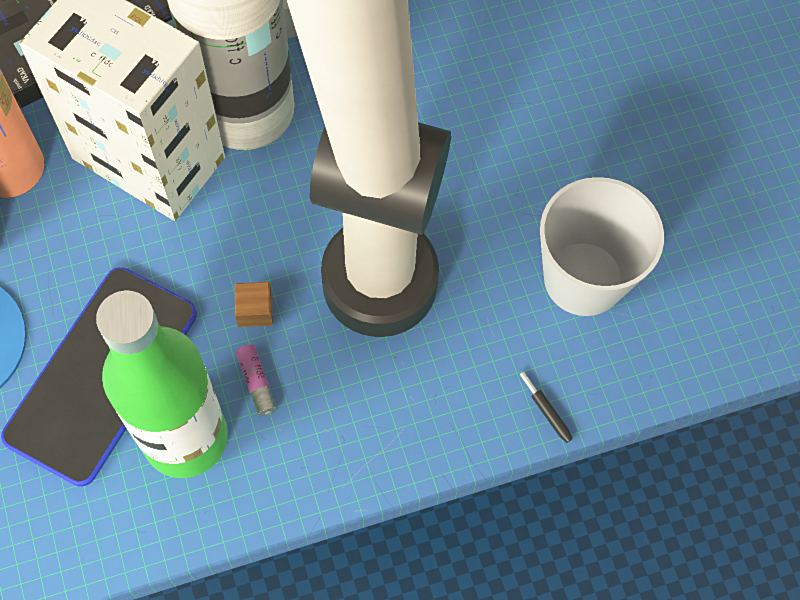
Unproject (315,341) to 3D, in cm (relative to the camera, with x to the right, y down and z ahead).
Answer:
(-6.1, 3.0, 91.9)

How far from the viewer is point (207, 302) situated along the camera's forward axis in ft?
3.047

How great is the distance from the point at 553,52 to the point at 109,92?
1.224 ft

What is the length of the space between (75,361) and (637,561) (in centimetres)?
104.2

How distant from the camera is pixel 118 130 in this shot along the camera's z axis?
0.854m

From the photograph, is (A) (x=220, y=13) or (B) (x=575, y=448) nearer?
(A) (x=220, y=13)

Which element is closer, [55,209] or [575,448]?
[575,448]

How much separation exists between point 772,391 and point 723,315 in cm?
6.5

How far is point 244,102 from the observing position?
91.2 cm

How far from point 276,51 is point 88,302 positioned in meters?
0.225

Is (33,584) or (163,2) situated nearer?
(33,584)

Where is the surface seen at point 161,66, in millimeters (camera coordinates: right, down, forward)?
(-153, -150, 818)

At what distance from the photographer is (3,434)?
88.1 centimetres

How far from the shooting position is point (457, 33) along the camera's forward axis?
1018 millimetres

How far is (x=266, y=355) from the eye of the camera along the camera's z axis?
36.00 inches

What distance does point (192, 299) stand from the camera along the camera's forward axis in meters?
0.929

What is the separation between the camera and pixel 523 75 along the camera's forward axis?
1005 mm
